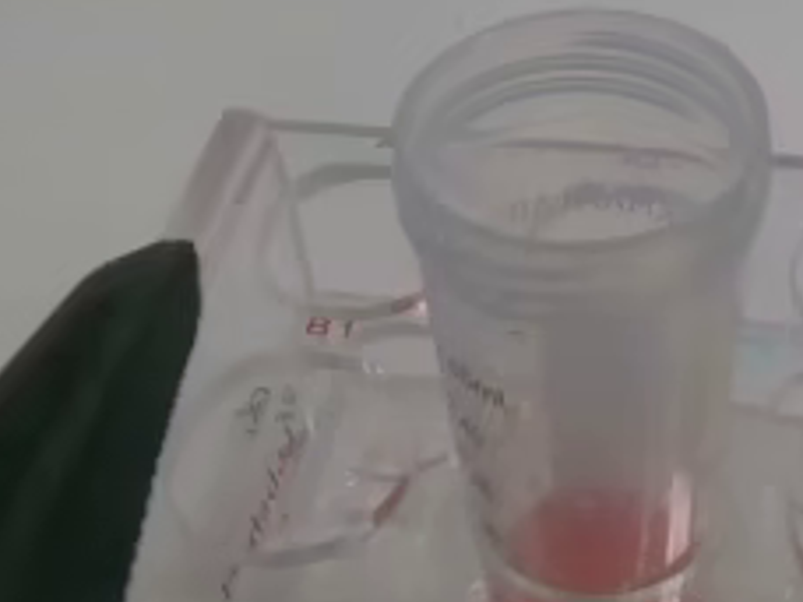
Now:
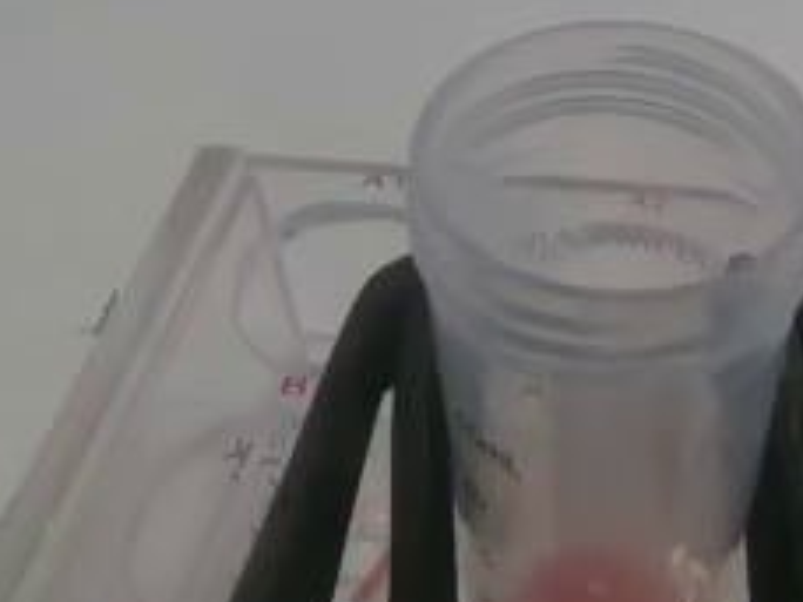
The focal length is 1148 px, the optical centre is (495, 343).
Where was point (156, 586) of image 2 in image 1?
[195, 507]
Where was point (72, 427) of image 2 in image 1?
hidden
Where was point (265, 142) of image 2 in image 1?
[281, 108]
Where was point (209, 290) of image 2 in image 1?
[233, 243]
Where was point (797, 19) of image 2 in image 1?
out of view
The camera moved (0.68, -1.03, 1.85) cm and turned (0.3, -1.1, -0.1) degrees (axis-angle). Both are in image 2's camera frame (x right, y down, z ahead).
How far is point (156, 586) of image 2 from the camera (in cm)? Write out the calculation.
Match in image 1: (195, 507)
Lens distortion: small
With the camera's turn undone = (195, 507) rotated by (-0.3, 1.1, 0.1) degrees = (218, 512)
Disparity in y = 512 − 586 = -74 px
Pixels from centre = 512 − 343 = 169 px
Depth = (focal length × move down − pixels from centre × move ahead) / disparity = (1148 × (-1.03) − 169 × 1.85) / (-74) = (-1182.44 − 312.65) / (-74) = -1495.09 / (-74) = 20.2 cm
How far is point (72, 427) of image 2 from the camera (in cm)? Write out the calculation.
Match in image 1: hidden, so can't triangulate
Estimated depth ≈ 22.9 cm
